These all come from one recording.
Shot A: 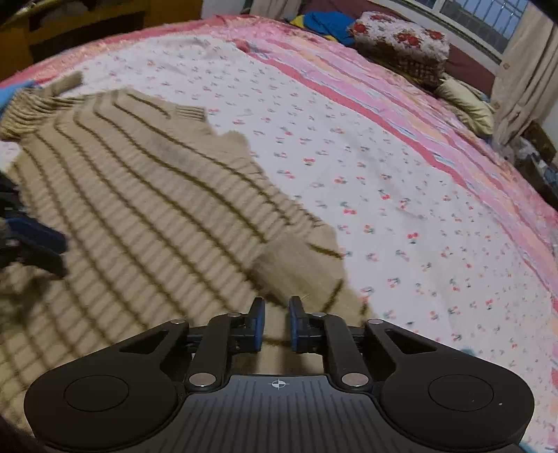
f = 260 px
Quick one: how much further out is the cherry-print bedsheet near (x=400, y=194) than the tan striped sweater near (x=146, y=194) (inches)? Approximately 4.5 in.
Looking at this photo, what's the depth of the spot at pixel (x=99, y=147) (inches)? Approximately 8.9 in.
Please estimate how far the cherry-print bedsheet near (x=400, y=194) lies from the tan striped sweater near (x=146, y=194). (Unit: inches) Approximately 12.0 in.
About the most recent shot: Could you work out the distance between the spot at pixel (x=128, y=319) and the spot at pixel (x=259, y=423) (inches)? Approximately 5.8 in.
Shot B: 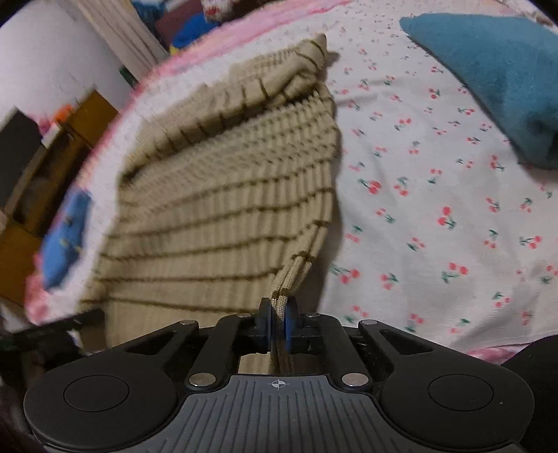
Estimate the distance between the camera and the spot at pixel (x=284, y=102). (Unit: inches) Approximately 11.1 in.
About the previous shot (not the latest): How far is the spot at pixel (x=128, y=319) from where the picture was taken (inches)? Approximately 5.9 in.
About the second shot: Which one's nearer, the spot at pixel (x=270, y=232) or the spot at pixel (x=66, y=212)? The spot at pixel (x=270, y=232).
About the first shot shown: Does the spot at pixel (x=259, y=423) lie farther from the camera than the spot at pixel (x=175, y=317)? No.
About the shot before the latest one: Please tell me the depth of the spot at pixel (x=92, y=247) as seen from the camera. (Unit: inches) Approximately 6.7 in.
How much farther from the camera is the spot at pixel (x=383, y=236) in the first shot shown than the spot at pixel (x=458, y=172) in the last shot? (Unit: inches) 4.3 in.
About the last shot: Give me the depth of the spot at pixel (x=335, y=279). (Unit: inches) Approximately 7.1 in.
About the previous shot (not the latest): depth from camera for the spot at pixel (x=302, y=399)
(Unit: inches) Approximately 2.0 in.
